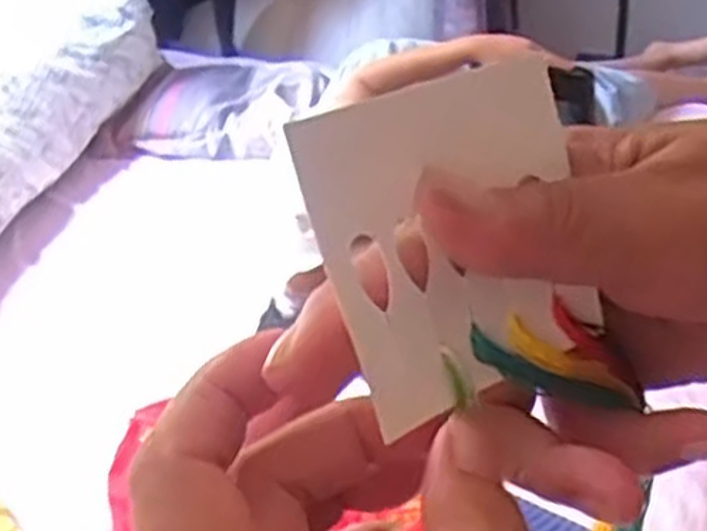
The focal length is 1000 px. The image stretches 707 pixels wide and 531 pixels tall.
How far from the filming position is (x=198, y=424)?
186mm

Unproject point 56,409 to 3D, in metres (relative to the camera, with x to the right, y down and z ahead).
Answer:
(-0.398, 0.193, 1.335)

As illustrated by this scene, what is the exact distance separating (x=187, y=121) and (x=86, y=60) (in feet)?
0.68

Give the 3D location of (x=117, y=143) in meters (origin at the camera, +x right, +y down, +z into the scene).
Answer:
(-0.410, -0.212, 1.732)

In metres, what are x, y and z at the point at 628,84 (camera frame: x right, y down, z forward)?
(0.432, -0.284, 1.593)

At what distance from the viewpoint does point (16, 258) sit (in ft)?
4.74

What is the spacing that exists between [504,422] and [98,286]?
51.11 inches

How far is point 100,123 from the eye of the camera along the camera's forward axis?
66.27 inches

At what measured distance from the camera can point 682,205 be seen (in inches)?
7.93

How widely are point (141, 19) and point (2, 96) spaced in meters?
0.31

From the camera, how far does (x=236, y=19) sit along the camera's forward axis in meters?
2.35

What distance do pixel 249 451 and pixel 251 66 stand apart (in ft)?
5.71

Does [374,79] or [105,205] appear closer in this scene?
[374,79]

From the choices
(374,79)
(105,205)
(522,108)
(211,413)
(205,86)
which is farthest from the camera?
(205,86)

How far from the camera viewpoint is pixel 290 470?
0.660ft

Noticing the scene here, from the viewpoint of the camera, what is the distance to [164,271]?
1535mm

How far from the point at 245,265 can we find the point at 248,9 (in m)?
0.96

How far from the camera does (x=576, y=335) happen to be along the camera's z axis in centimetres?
22.0

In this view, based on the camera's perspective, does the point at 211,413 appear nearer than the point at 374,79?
Yes

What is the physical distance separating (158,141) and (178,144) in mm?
41

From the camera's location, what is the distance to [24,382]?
1.33 metres

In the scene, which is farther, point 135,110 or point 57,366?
point 135,110

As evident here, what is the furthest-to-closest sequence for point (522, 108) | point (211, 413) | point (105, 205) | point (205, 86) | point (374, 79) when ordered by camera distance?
point (205, 86) → point (105, 205) → point (374, 79) → point (522, 108) → point (211, 413)
